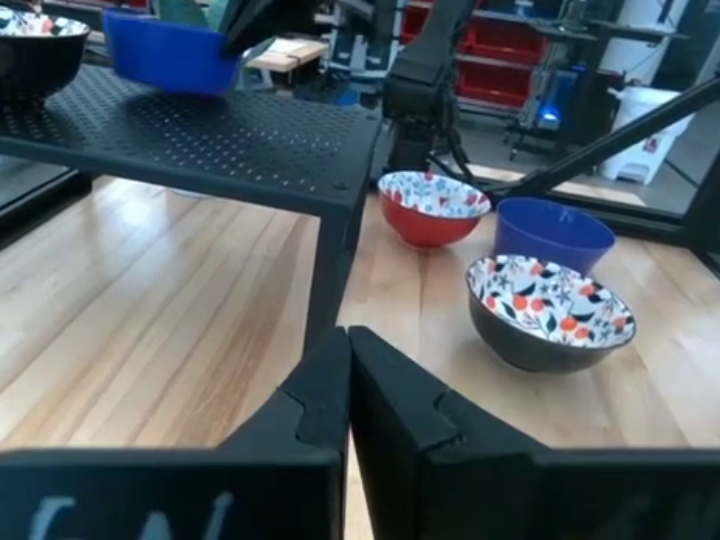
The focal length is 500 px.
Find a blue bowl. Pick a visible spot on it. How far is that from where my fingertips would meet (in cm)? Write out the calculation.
Where the fingertips would meet: pixel (350, 354), depth ≈ 11.0 cm
Blue bowl: pixel (542, 222), depth ≈ 54.5 cm
Forward = object depth − fingertip depth = 54.5 − 11.0 = 43.5 cm
Right of the fingertips ≈ 25.0 cm
Down from the fingertips ≈ -6.7 cm
Distance = √(forward² + right² + down²) = √(43.5² + 25.0² + (-6.7)²) = 50.6 cm
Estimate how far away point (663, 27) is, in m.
3.383
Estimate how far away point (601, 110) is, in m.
3.437
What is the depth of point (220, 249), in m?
0.488
